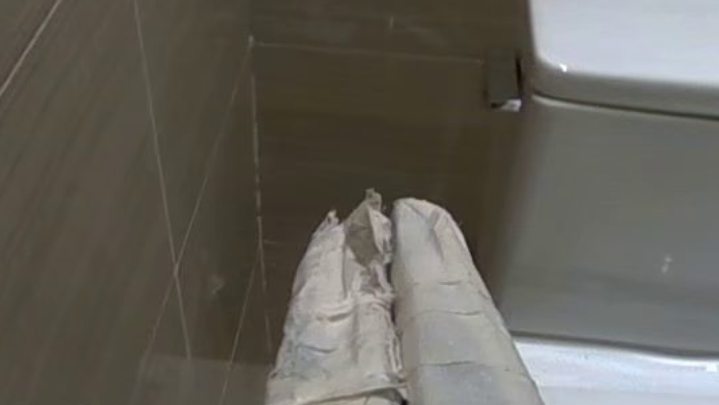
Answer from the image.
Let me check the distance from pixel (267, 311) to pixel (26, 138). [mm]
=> approximately 899 mm
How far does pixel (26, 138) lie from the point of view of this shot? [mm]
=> approximately 408 mm
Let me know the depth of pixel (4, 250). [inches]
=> approximately 15 in
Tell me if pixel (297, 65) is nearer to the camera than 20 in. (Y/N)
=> N
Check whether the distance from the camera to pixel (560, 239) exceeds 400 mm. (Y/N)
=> Y
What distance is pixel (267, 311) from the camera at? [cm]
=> approximately 129 cm
